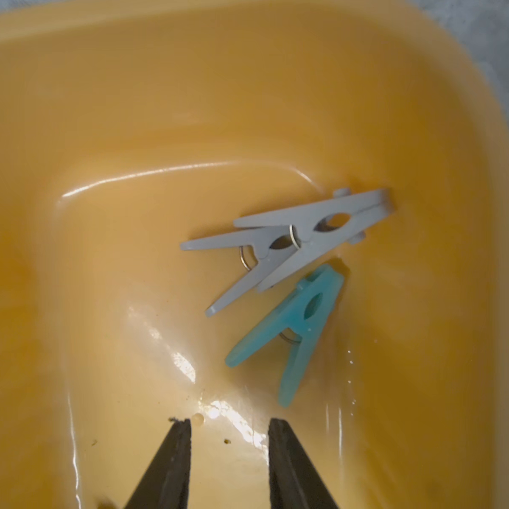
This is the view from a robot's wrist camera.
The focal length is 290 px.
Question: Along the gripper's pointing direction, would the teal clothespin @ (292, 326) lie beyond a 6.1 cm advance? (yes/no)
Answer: no

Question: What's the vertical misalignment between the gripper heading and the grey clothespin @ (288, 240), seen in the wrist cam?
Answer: up 4.7 cm

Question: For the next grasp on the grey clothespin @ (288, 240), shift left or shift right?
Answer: right

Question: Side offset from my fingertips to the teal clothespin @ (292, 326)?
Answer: right 2.5 cm

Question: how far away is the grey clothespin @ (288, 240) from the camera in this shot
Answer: 11.3 cm

